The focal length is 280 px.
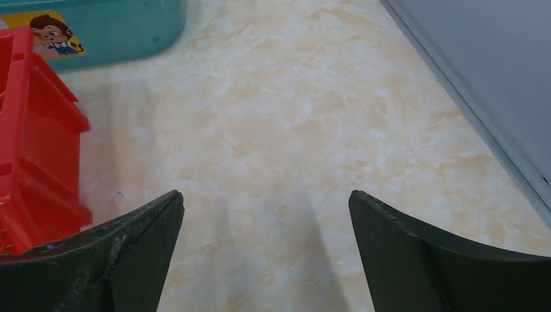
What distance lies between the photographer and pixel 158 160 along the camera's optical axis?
232 millimetres

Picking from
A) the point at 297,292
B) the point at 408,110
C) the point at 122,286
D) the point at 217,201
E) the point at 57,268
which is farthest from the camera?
the point at 408,110

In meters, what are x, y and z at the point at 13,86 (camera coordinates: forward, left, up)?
(0.167, 0.158, 0.043)

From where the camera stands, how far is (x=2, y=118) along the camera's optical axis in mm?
154

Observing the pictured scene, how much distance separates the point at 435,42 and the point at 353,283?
332 millimetres

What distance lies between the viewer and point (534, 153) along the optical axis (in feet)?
0.841

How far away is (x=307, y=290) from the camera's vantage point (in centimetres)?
18.3

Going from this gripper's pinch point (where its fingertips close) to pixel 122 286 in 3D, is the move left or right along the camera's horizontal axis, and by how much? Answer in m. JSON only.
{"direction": "left", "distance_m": 0.044}

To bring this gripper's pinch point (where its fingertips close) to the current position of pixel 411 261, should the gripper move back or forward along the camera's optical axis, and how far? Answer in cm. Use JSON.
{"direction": "back", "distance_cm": 6.3}

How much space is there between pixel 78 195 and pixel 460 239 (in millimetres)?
244

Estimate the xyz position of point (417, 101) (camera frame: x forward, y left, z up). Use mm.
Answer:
(271, -138, 55)

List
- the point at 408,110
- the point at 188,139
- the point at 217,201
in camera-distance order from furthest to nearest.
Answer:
1. the point at 408,110
2. the point at 188,139
3. the point at 217,201

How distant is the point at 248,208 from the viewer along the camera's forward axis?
0.212 m

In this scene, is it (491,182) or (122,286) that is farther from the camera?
(491,182)

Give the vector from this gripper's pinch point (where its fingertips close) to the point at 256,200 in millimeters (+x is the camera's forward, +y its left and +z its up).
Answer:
(66, 10, -12)

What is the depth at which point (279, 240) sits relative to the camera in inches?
7.87

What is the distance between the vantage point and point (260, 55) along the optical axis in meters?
0.301

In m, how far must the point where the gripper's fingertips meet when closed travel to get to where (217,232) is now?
0.073

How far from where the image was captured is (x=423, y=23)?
37.9 cm

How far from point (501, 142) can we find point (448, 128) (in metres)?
0.049

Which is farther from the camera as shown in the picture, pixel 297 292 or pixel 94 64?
pixel 94 64

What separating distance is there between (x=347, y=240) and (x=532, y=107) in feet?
0.767

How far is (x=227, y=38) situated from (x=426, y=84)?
219mm

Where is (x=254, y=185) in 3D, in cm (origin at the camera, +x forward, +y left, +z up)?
(22.2, 1.7, -2.2)

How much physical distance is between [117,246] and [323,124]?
7.91 inches

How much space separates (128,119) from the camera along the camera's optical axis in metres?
0.254
